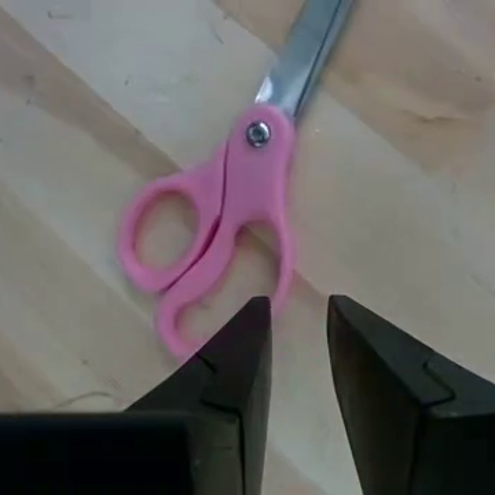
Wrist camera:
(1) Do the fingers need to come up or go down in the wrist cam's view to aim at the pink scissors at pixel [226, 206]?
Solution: Up
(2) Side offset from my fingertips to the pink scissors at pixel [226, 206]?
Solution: 0.8 inches left
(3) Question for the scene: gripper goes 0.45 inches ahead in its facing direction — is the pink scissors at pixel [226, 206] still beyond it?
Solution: Yes
